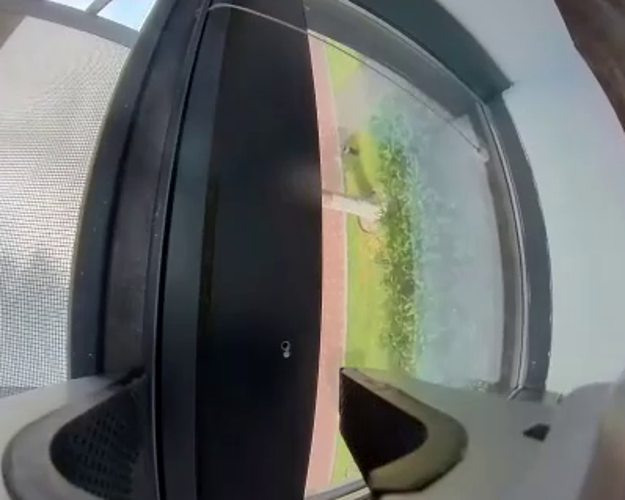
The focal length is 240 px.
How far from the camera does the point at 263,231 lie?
0.345ft

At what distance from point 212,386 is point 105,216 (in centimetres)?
8.4

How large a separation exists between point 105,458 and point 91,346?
0.042 metres

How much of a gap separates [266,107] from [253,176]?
0.141 feet

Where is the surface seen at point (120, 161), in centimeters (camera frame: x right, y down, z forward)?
(-8.0, -4.0, 7.7)

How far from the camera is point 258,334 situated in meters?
0.098

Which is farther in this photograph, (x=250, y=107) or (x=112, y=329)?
(x=250, y=107)

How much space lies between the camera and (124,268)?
74mm

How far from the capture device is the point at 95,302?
0.211 feet

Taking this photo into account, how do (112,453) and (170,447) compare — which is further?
(170,447)

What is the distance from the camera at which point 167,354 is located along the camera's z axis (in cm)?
7.6

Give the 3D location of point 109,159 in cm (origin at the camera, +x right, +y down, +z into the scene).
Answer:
(-8.4, -4.1, 7.4)

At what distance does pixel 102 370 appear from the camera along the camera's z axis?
6.1 cm

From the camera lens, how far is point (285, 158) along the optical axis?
4.59 inches

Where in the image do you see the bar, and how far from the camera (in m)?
[247,216], 0.102 m

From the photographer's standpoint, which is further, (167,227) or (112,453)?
(167,227)

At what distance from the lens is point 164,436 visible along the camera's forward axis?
0.225 ft

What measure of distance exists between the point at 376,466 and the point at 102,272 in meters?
0.127
